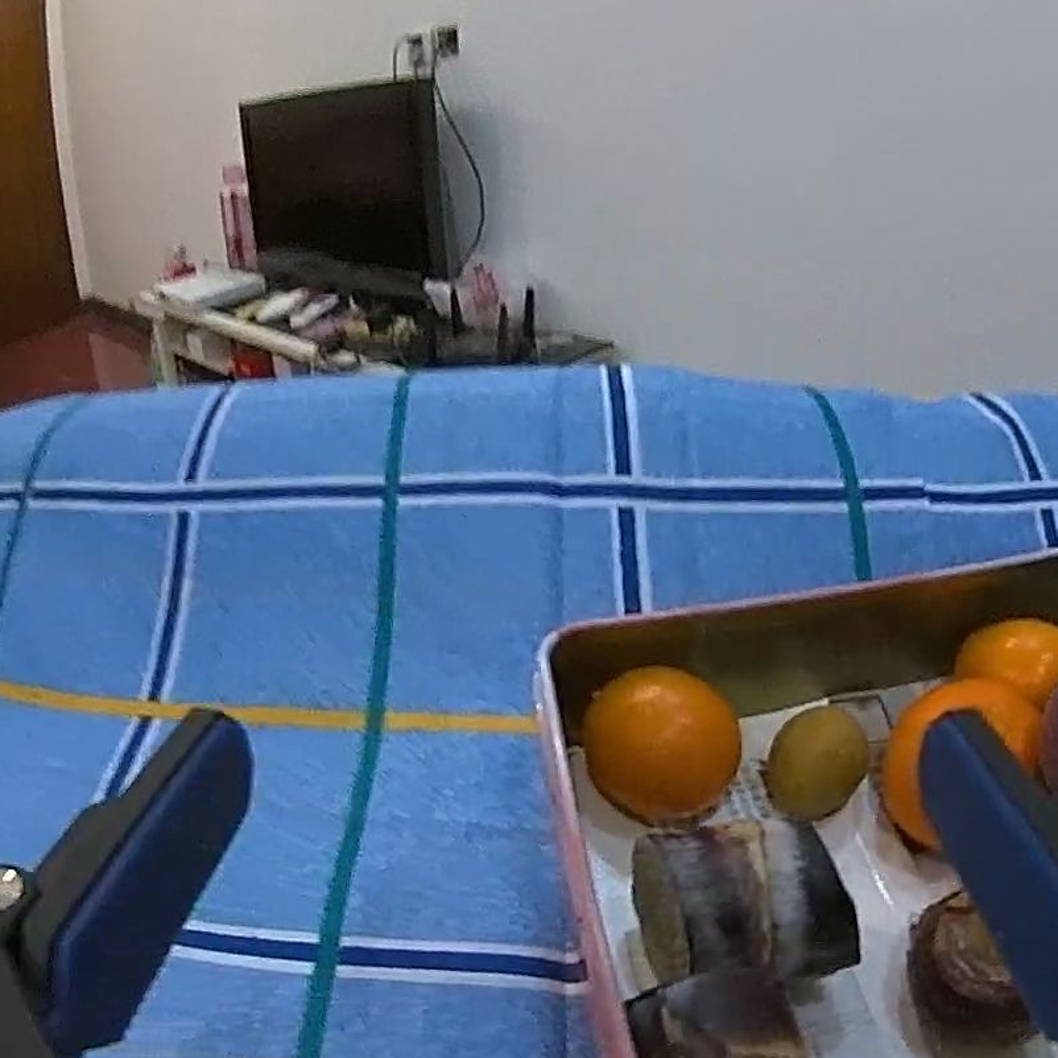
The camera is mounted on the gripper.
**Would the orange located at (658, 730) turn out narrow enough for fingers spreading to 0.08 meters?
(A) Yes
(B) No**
(A)

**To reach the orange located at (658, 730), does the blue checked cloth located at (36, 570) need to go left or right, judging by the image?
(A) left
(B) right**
(B)

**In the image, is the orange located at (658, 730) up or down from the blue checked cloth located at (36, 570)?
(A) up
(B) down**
(B)

